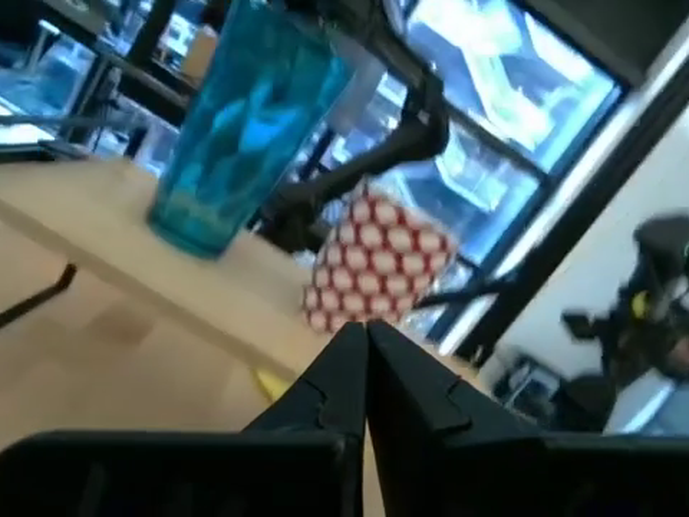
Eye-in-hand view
Camera distance of the surface at (131,348), in centimetres? No need to be exact.
Answer: ~43 centimetres.
Camera distance of the surface at (226,313), in centimetres? No need to be exact.
Answer: ~27 centimetres.
Camera distance of the surface at (533,267), in centimetres? No need to be exact.
Answer: ~73 centimetres.
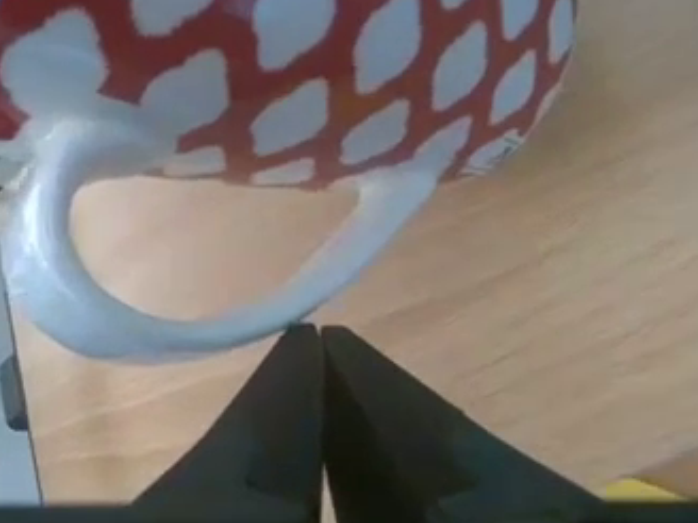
Camera distance of the surface at (601,462), in centimetres? No need to be exact.
Answer: ~15 centimetres.
Camera distance of the surface at (373,92), in centimetres? No need to be exact.
Answer: ~10 centimetres.
Camera distance of the surface at (441,281), in centimetres? No need to be exact.
Answer: ~18 centimetres.
